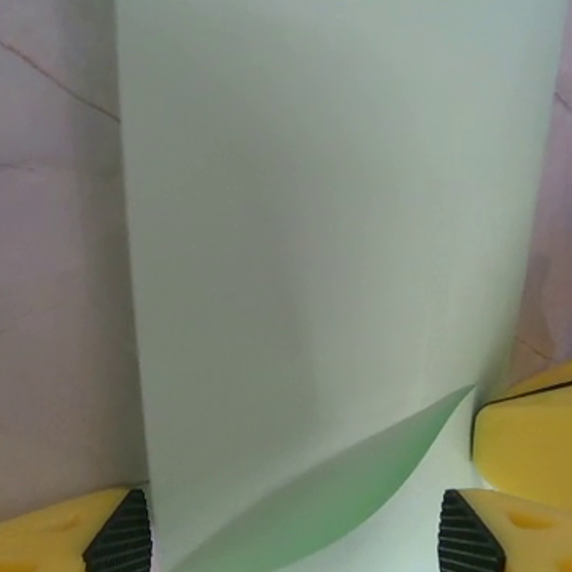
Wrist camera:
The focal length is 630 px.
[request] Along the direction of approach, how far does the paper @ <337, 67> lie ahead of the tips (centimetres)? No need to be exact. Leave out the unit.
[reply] 4
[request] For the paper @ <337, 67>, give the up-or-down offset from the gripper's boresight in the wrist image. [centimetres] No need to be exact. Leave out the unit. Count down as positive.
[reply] -6
